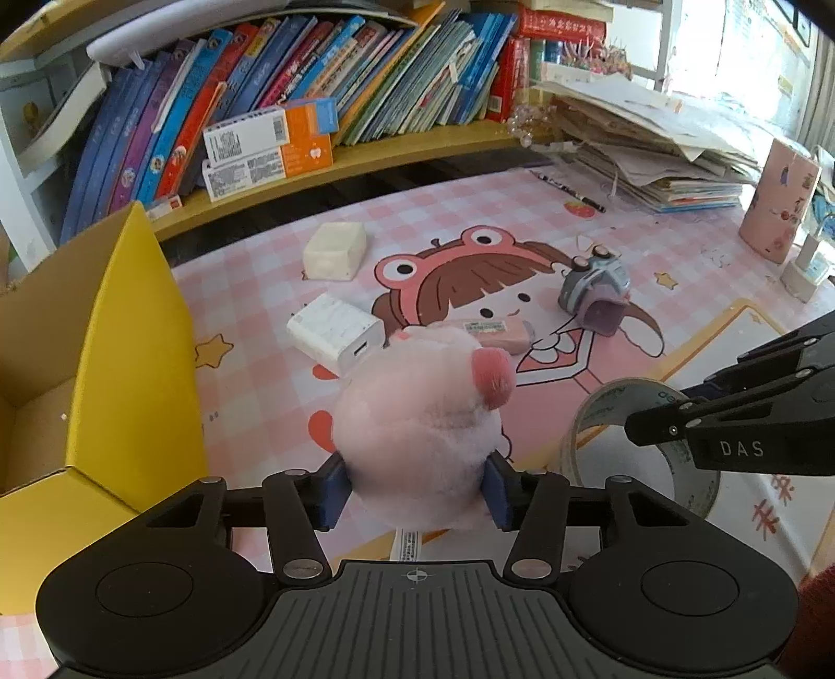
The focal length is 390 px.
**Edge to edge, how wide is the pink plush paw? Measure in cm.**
6.1 cm

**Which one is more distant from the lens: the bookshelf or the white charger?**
the bookshelf

